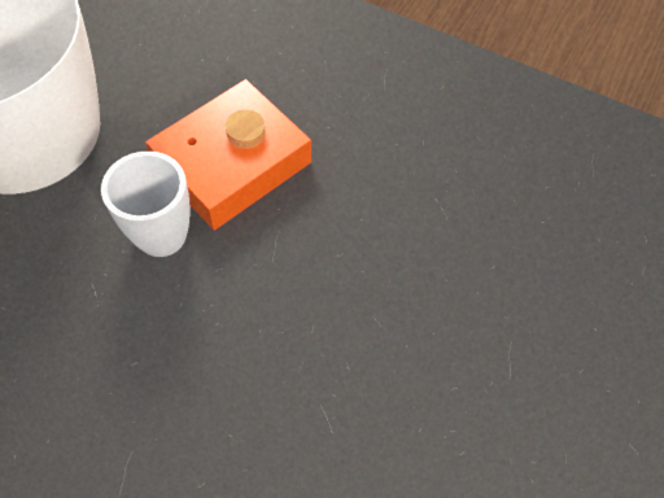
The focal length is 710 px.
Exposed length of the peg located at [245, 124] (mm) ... 9 millimeters
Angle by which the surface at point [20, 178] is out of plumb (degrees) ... 10 deg
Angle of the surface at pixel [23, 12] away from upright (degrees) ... 7 deg
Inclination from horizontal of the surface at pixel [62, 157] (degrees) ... 80 deg
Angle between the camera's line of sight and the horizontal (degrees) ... 61 deg
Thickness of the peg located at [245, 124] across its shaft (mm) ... 28 millimeters
